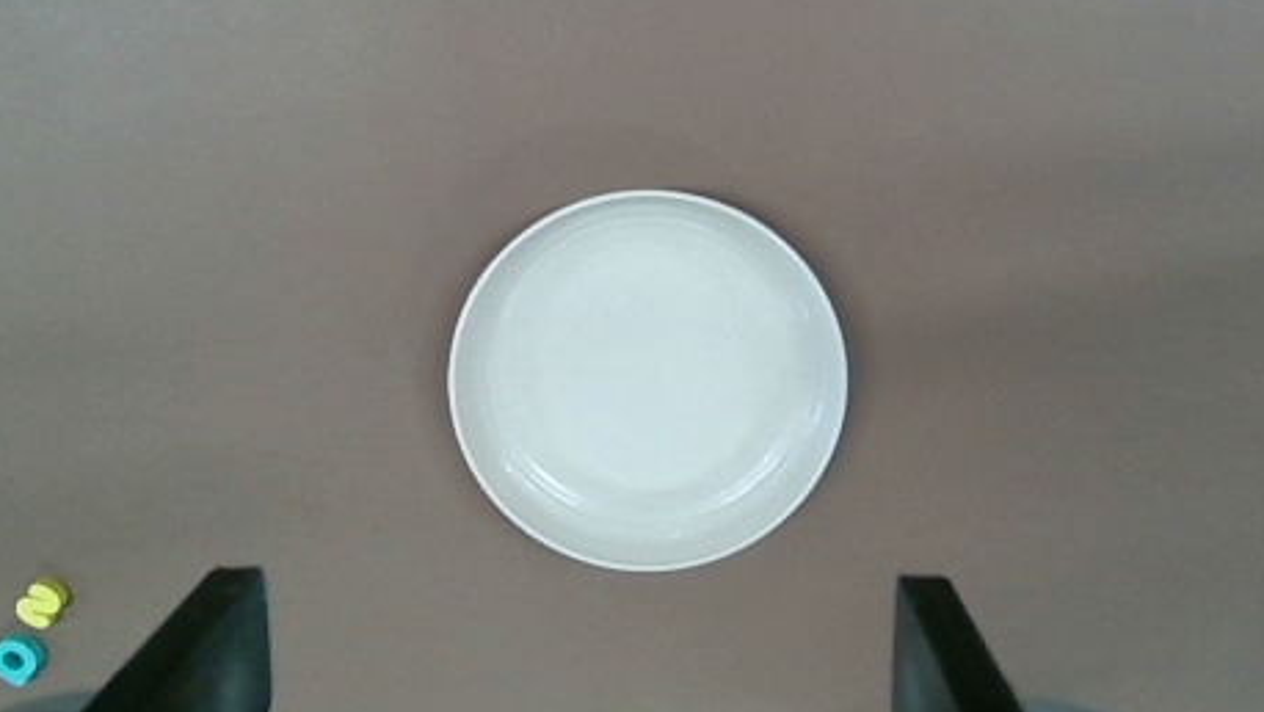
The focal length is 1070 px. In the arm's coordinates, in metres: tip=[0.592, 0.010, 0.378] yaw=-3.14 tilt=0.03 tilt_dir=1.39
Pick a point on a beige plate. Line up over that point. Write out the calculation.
Beige plate: pixel (649, 379)
Going straight down, the gripper lands at: (636, 222)
Error right in the image ≈ 0.006 m
Error up in the image ≈ -0.082 m
Image right, in the arm's axes = (cos(yaw), sin(yaw)) = (cos(-3.14), sin(-3.14)) = (-1.000, -0.002)
Image up, in the arm's axes = (-sin(yaw), cos(yaw)) = (0.002, -1.000)
Move = error right * image right + error up * image up = 0.006 * (-1.000, -0.002) + (-0.082) * (0.002, -1.000) = (-0.006, 0.082) m
New position = tip + move = (0.592, 0.010) + (-0.006, 0.082) = (0.586, 0.092) m
Distance to move = sqrt((-0.006)^2 + 0.082^2) = 0.082 m
Lined up before moving (within 0.02 m)? 0.082 >= 0.02, so no
